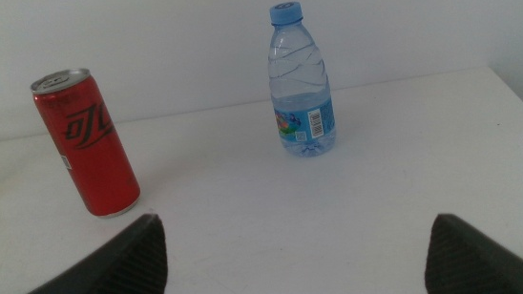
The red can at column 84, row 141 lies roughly 34.3 cm from the fingertips.
